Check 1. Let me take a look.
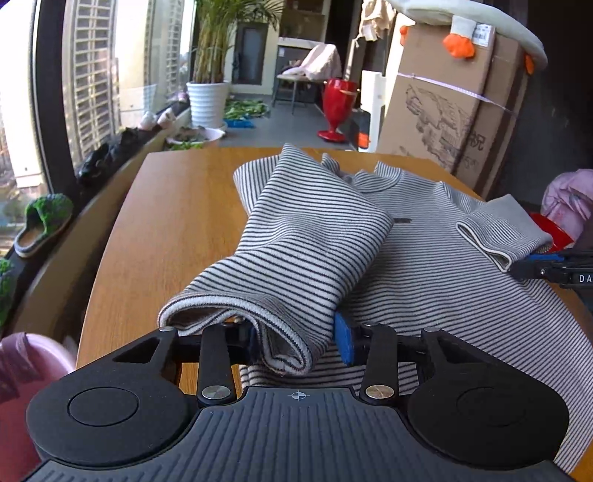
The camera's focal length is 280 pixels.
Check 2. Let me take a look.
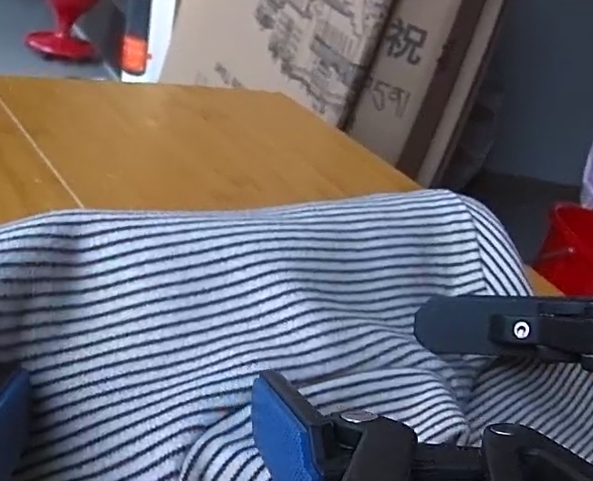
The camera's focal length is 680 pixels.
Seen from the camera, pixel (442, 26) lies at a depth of 70.5 cm.
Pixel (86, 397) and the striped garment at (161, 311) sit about 3.1 cm from each other.
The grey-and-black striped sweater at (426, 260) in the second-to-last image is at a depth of 22.1 cm.
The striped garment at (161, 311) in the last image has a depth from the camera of 16.4 cm.
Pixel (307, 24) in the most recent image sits 75.2 cm from the camera.
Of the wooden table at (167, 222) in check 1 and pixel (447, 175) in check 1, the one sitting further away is pixel (447, 175) in check 1.
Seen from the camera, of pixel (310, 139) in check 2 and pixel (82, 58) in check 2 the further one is pixel (82, 58) in check 2.
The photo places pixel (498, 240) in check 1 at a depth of 24.3 cm.
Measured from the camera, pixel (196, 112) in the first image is 171.8 cm away.
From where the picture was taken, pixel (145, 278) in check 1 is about 18.4 cm away.
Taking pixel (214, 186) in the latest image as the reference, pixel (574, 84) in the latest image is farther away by 196.2 cm.
